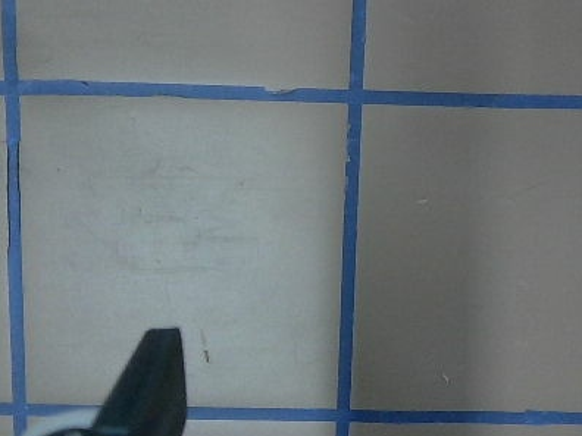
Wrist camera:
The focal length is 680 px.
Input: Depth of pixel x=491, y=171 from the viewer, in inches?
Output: 19.0 inches
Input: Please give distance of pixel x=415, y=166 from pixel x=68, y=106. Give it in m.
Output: 0.249 meters
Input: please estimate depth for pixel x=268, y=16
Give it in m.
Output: 0.473 meters
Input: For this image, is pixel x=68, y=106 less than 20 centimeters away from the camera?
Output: no
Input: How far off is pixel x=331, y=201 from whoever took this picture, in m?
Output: 0.489 meters
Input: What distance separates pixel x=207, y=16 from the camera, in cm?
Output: 47.5 centimeters
